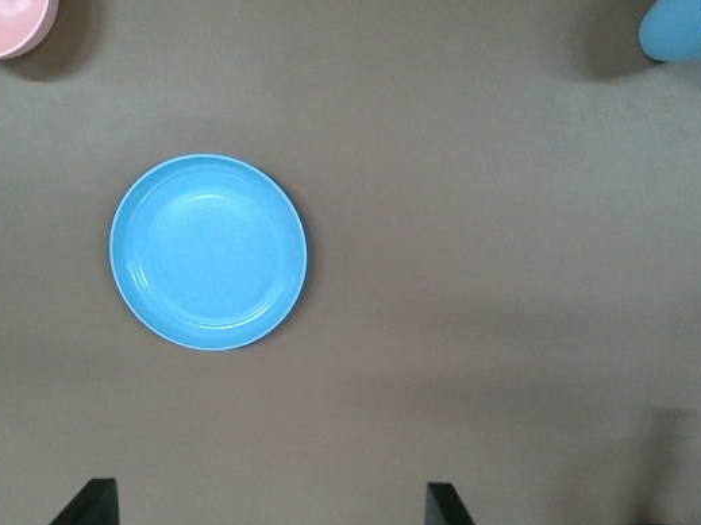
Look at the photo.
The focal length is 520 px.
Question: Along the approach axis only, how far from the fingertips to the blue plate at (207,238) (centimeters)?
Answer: The blue plate at (207,238) is 38.9 centimeters ahead.

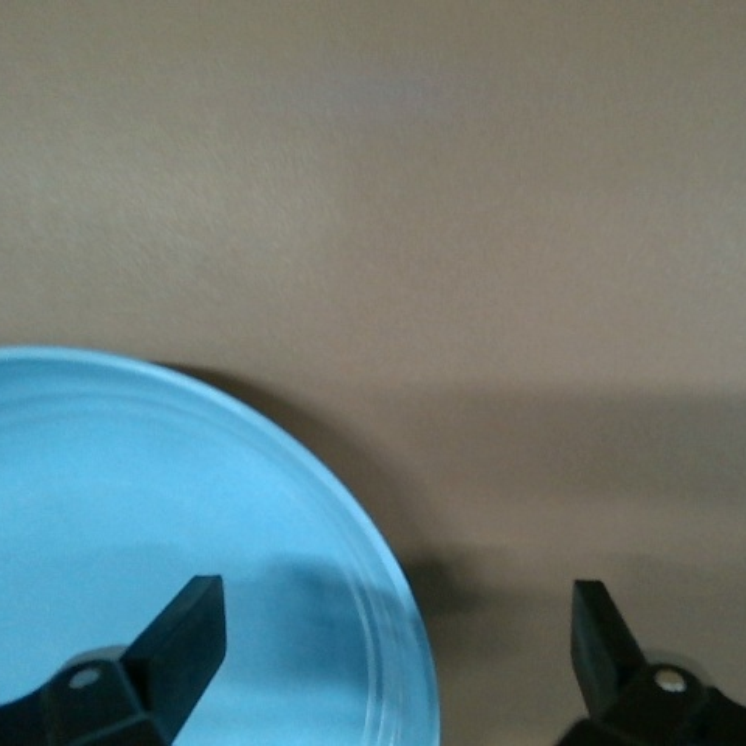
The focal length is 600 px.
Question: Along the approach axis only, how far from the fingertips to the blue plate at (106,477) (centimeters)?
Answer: The blue plate at (106,477) is 0.9 centimeters ahead.

